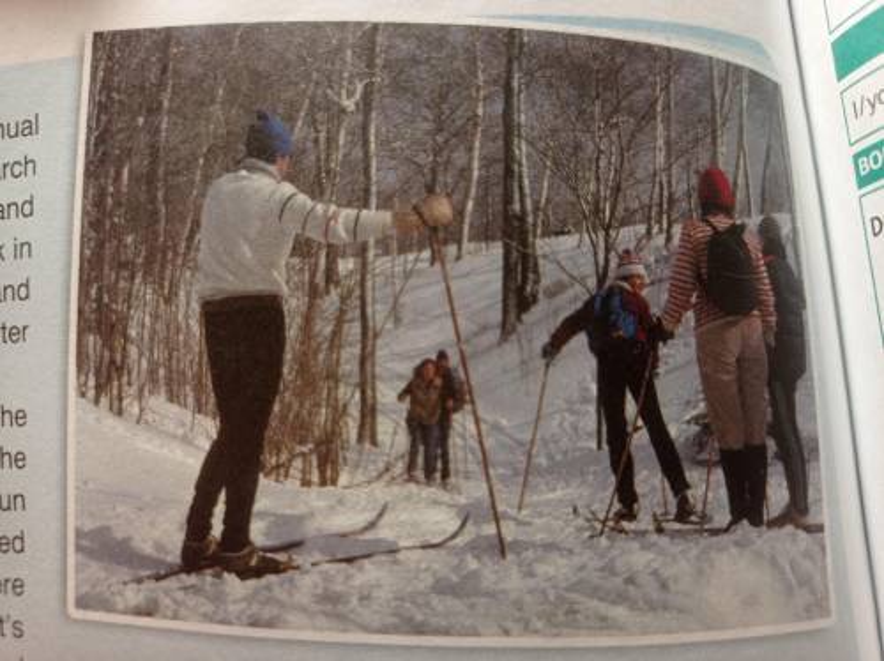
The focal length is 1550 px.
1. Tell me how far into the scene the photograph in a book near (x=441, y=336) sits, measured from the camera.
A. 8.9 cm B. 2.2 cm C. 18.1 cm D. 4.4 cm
C
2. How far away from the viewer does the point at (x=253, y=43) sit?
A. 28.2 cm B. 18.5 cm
B
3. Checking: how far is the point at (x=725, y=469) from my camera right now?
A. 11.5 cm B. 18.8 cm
B
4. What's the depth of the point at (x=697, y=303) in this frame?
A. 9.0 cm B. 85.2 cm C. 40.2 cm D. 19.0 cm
D
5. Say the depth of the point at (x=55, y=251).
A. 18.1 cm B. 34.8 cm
A
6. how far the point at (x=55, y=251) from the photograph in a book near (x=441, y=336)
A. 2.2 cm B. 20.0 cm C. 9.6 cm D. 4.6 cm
D
